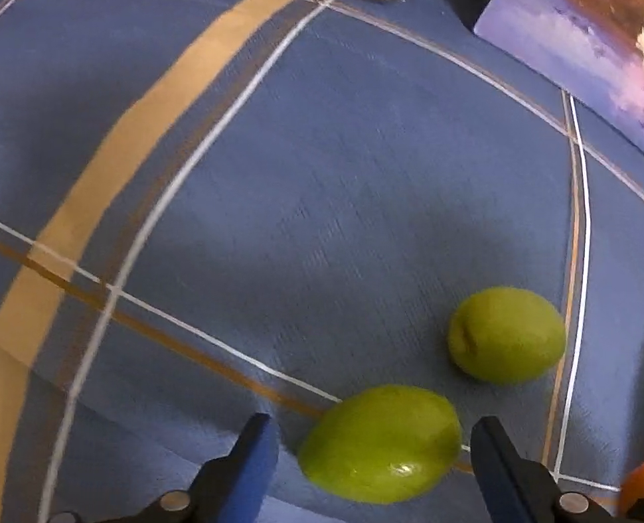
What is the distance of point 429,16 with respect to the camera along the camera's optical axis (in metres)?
0.264

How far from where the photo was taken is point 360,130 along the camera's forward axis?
19.0 centimetres

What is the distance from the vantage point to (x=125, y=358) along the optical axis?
0.127m

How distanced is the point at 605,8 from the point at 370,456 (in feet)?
1.111

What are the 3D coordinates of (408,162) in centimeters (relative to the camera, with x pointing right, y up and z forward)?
(4.0, 4.8, 18.8)

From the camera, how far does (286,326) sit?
0.144 m

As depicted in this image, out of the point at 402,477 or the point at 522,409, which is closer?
the point at 402,477

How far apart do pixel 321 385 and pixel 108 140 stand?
13.9 centimetres

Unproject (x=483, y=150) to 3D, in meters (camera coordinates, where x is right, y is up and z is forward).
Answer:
(0.087, 0.063, 0.206)

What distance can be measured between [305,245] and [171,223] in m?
0.053

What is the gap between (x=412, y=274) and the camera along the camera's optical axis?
165 millimetres

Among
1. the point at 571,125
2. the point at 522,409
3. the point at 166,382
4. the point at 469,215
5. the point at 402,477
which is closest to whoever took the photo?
the point at 402,477

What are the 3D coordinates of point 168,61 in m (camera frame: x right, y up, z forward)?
(-0.082, 0.106, 0.185)

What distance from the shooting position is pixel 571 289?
184mm

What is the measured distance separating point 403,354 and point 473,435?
5.2 cm

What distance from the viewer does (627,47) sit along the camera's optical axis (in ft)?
0.732

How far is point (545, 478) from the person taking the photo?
7.2 cm

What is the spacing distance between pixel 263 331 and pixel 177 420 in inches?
1.72

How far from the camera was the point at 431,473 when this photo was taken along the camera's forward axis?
0.354 feet

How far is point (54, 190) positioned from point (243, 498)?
14.4 centimetres

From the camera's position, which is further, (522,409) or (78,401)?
(522,409)

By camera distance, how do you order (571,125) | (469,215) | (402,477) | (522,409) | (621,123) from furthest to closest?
(621,123), (571,125), (469,215), (522,409), (402,477)

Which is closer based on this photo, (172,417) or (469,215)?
(172,417)
